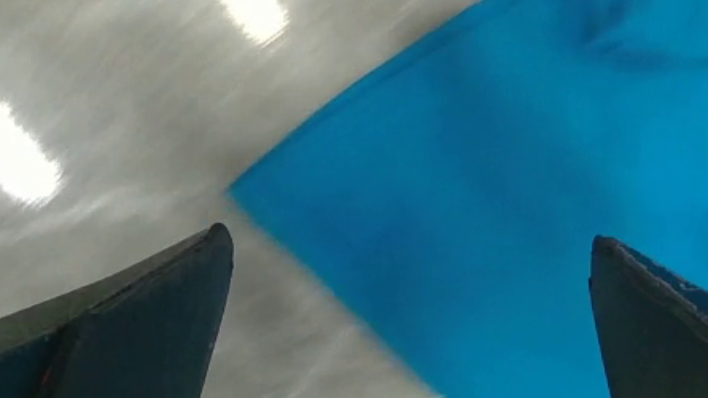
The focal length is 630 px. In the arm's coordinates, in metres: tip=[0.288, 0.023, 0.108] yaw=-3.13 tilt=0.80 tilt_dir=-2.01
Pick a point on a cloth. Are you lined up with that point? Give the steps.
Cloth: at (664, 89)
Going straight down, the gripper lands at: (312, 175)
Gap right in the image ≈ 0.163 m
Gap up in the image ≈ 0.032 m
Image right, in the arm's axes = (cos(yaw), sin(yaw)) = (cos(-3.13), sin(-3.13)) = (-1.000, -0.012)
Image up, in the arm's axes = (-sin(yaw), cos(yaw)) = (0.012, -1.000)
Move = gap right * image right + gap up * image up = 0.163 * (-1.000, -0.012) + 0.032 * (0.012, -1.000) = (-0.163, -0.034) m
New position = tip + move = (0.288, 0.023) + (-0.163, -0.034) = (0.125, -0.011) m
Length of the move = sqrt((-0.163)^2 + (-0.034)^2) = 0.167 m
Lined up (within 0.02 m)? 0.167 >= 0.02, so no
